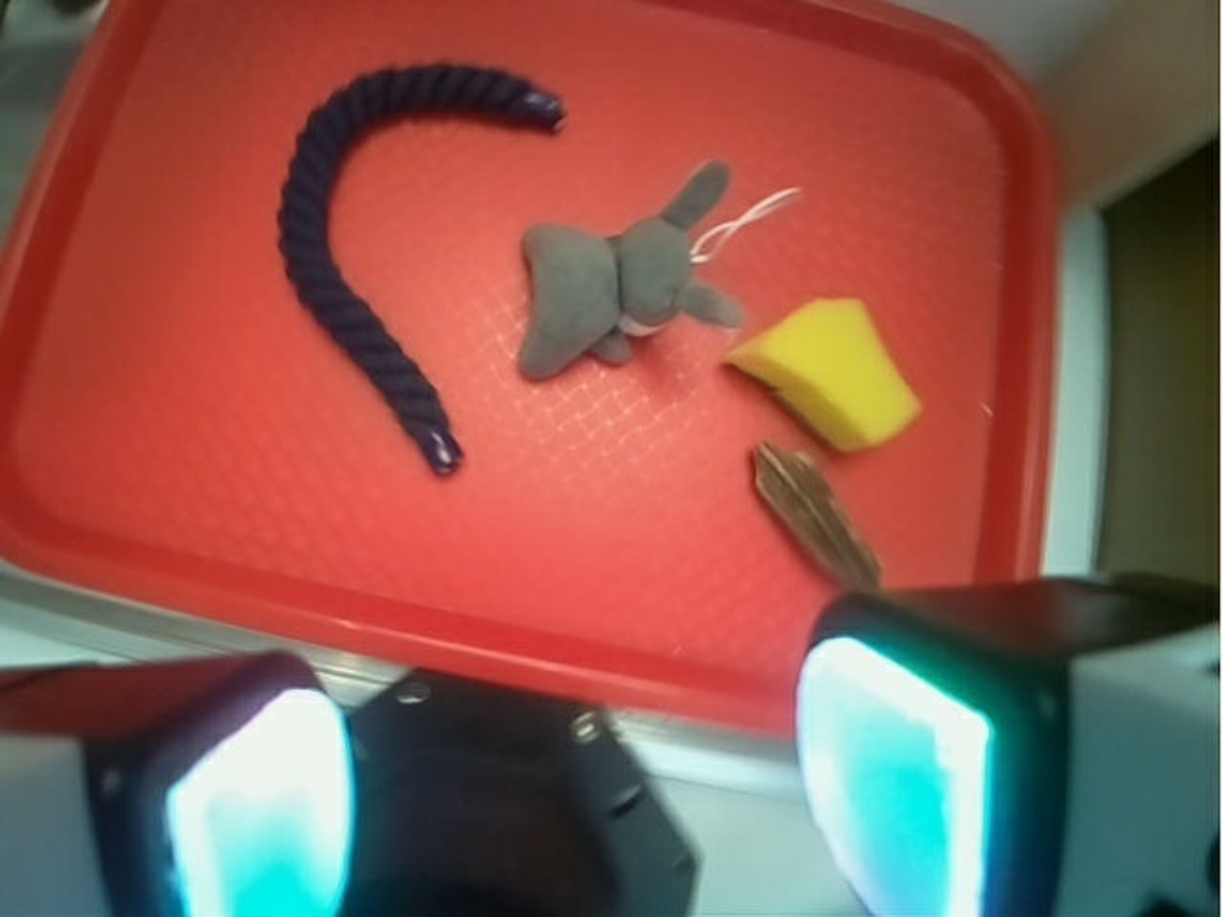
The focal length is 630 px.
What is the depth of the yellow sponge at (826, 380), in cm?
23.3
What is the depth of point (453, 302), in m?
0.24
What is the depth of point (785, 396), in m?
0.23
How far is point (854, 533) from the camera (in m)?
0.23
